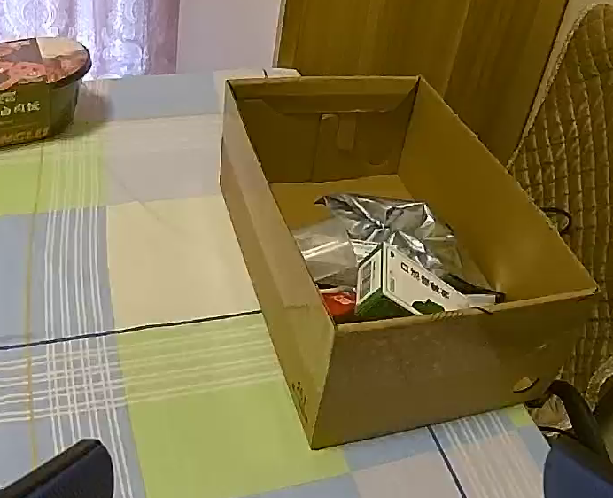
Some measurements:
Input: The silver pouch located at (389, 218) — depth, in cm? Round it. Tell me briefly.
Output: Roughly 60 cm from the viewpoint.
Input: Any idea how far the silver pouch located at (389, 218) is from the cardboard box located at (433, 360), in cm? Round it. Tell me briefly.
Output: Straight line: 19 cm.
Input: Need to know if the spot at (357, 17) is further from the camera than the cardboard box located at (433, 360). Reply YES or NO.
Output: YES
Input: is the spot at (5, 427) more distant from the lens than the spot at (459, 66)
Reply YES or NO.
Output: NO
